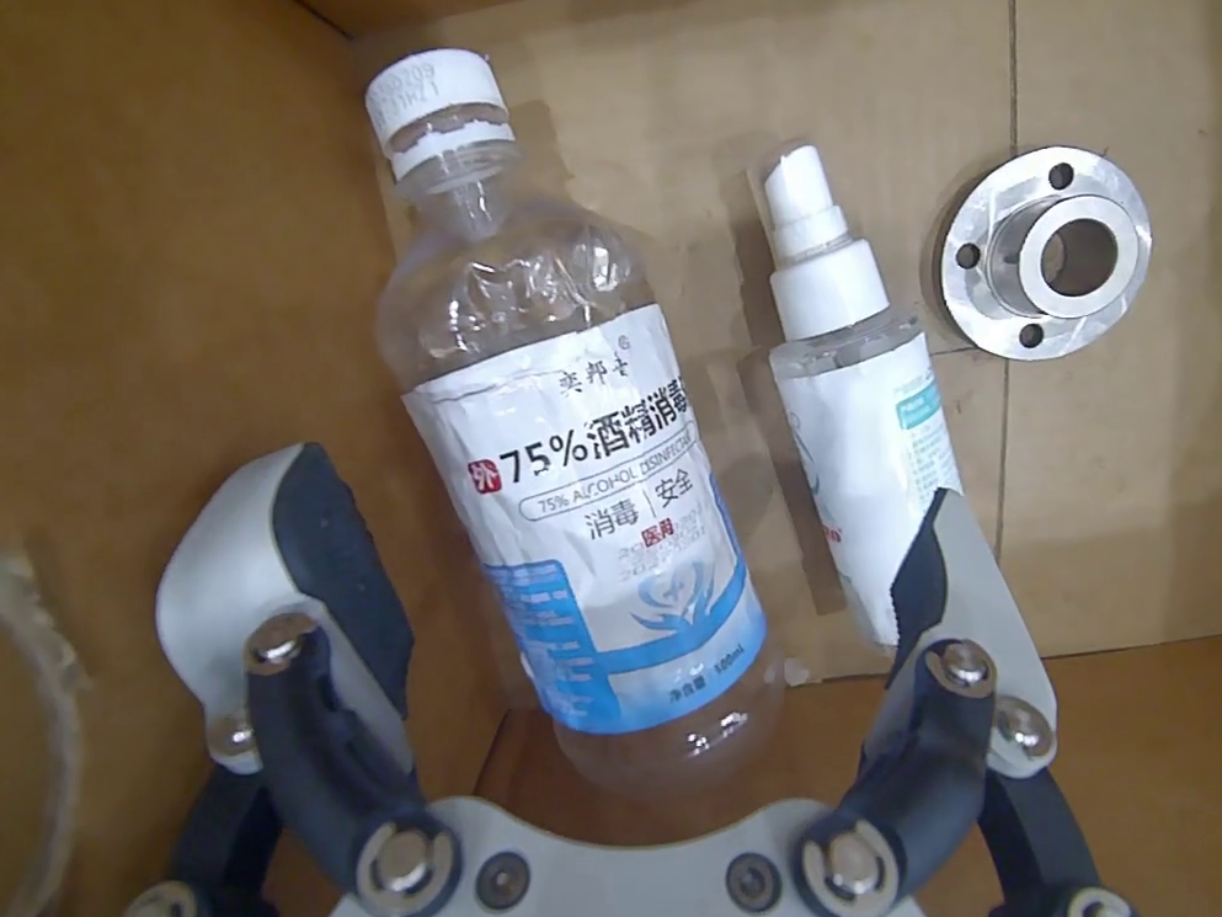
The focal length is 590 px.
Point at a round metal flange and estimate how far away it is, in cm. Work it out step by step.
Location: (1029, 245)
Edge pixels: (949, 310), (1140, 198)
Size in pixels = √((1140 - 949)² + (310 - 198)²) = 221 px
Physical size ≈ 6.0 cm
Depth = focal length · physical size / size in pixels = 590 · 6.0 / 221 = 16.0 cm
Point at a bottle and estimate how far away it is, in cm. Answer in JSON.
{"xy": [521, 326], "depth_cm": 12.3}
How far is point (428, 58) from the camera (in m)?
0.122
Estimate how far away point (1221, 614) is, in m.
0.192
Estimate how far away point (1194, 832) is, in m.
0.132
